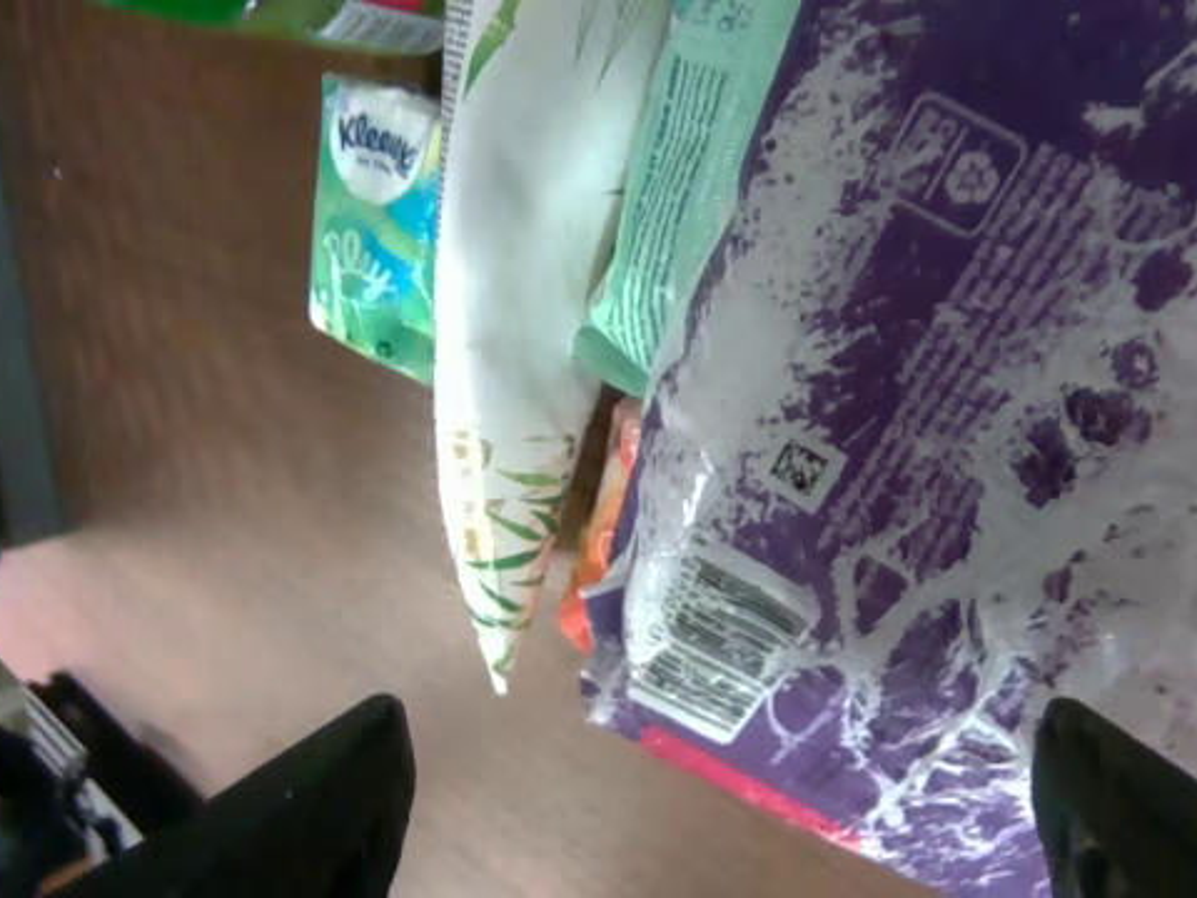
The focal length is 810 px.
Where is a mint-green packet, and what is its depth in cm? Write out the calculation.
Location: (380, 150)
Edges: (370, 355), (380, 86)
Apparent span = √((380 - 370)² + (355 - 86)²) = 269 px
Physical span ≈ 7.1 cm
Distance from the camera = focal length × physical span / apparent span = 810 × 7.1 / 269 = 21.4 cm
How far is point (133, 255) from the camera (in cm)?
35.8
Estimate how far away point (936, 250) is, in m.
0.09
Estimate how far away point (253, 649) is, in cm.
38.6
